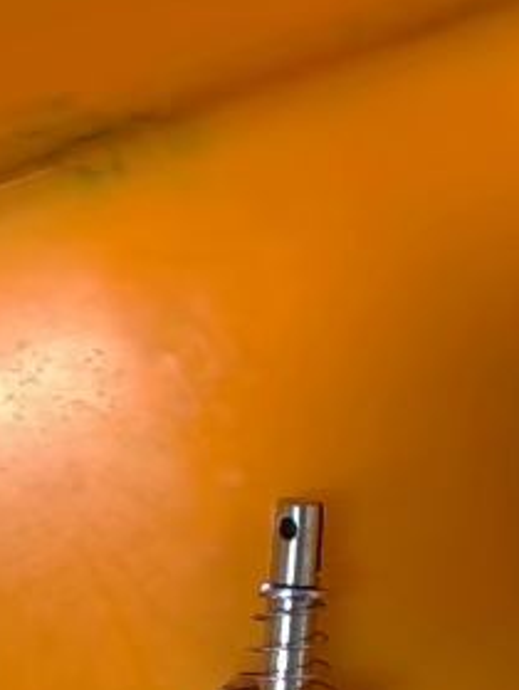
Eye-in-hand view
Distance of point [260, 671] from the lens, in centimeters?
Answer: About 10.5 cm.
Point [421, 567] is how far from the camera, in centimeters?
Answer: About 11.3 cm.
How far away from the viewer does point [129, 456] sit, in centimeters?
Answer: About 11.4 cm.
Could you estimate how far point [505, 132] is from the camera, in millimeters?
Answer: About 118 mm.
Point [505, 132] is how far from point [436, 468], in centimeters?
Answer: About 4.1 cm.
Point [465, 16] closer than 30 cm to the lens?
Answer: Yes.
